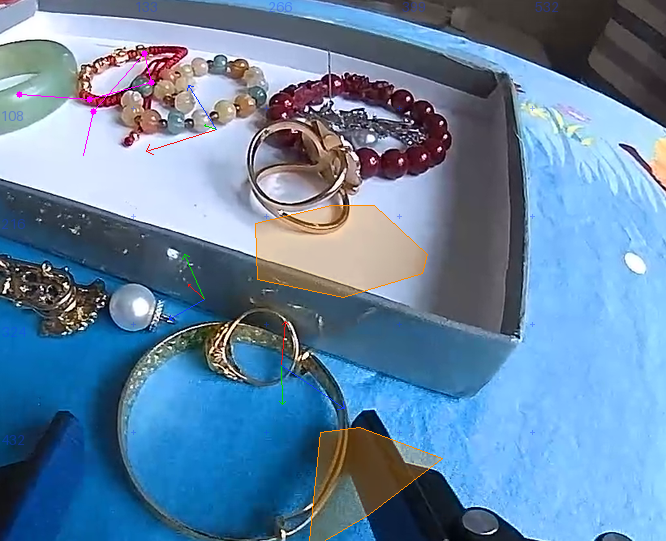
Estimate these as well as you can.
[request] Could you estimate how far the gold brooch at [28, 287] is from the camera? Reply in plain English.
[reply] The camera depth at the gold brooch at [28, 287] is 134mm.
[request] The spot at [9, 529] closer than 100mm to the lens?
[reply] yes
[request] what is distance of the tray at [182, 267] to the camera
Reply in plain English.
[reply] From the viewpoint of this photo, the tray at [182, 267] is 131mm away.
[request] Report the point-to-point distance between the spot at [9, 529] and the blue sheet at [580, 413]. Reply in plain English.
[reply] Taking depth into account, the spot at [9, 529] and the blue sheet at [580, 413] are 160mm apart.
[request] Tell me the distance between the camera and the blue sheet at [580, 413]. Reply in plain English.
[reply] From the viewpoint of this photo, the blue sheet at [580, 413] is 147mm away.
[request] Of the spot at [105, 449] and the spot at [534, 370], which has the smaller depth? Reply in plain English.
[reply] In the comparison between the spot at [105, 449] and the spot at [534, 370], the closer to the camera is the spot at [105, 449].
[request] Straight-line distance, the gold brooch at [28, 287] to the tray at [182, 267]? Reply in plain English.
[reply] The gold brooch at [28, 287] and the tray at [182, 267] sit about 53mm from each other.
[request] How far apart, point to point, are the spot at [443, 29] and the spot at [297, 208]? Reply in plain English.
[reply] The 3D distance between the spot at [443, 29] and the spot at [297, 208] comes to 780mm.
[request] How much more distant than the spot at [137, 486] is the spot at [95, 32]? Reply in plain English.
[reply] Relative to the spot at [137, 486], the spot at [95, 32] is further back by 156mm.
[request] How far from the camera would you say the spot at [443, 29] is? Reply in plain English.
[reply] From where the picture was taken, the spot at [443, 29] is about 797mm away.
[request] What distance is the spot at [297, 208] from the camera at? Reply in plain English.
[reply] In this image, the depth of the spot at [297, 208] is roughly 163mm.
